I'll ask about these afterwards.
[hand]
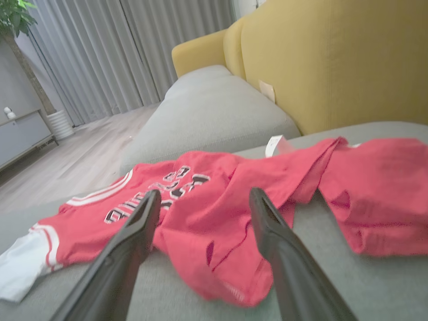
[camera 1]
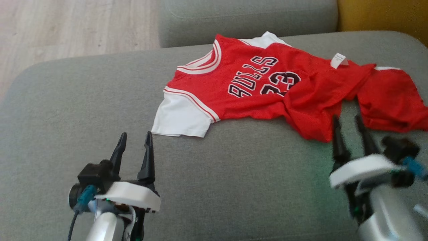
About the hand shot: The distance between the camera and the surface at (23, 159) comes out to 259.6 centimetres.
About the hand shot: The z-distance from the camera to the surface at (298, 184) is 23.9 centimetres.
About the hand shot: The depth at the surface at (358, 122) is 52.9 centimetres.
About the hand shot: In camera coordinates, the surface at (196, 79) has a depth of 189.7 centimetres.
